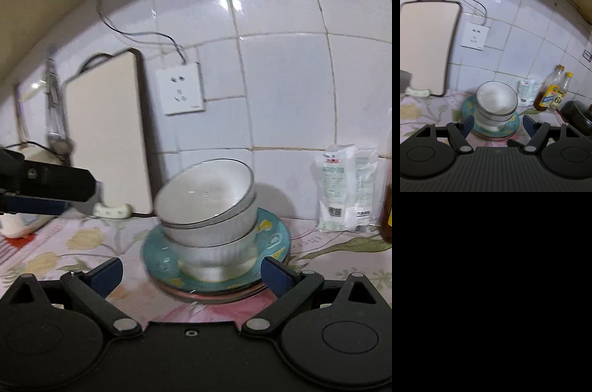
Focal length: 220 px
> Tell me the distance between the camera and the cutting board at (107, 133). Roughly is fine.
46 centimetres
> How far is the flower-patterned desk at (345, 265) to the cutting board at (107, 133)? Roughly is fine.
52 centimetres
> Q: distance between the teal plate at (277, 233) and the packet at (345, 187)? Roughly is fine.
14 centimetres
> How far does the packet at (345, 187) lie from the point of view of this shot? Roughly is fine.
30 centimetres
